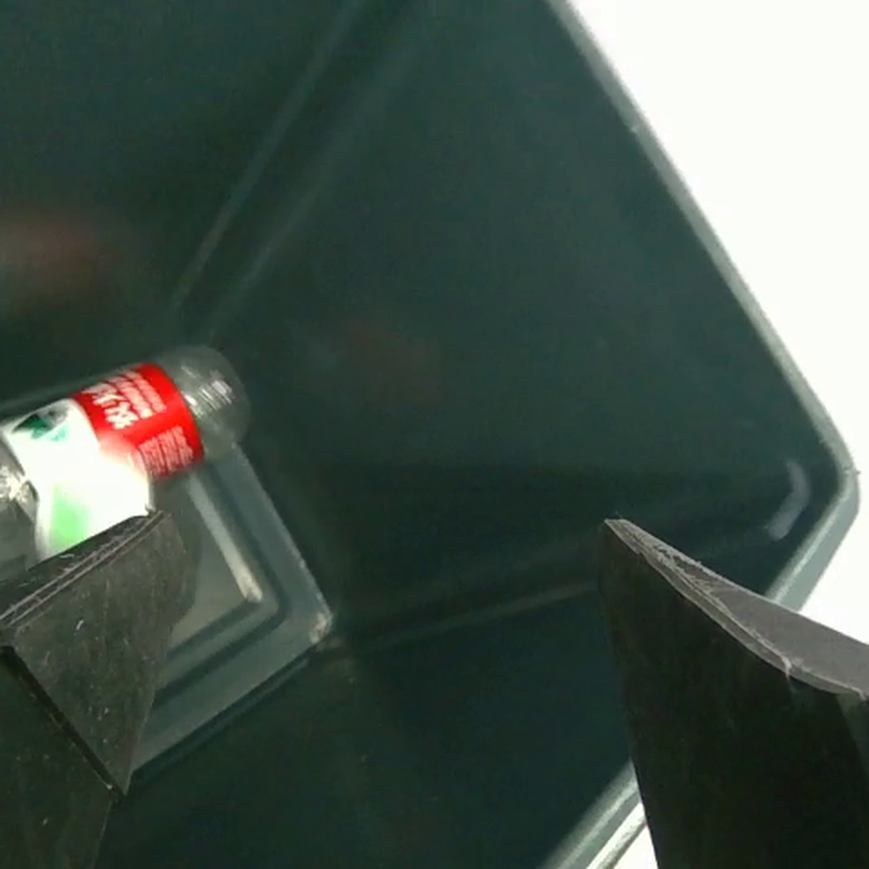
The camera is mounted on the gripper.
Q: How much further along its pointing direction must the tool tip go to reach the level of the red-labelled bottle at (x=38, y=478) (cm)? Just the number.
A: 16.2
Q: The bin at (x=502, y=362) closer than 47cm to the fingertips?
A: yes
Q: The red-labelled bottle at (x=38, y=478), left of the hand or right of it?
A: left
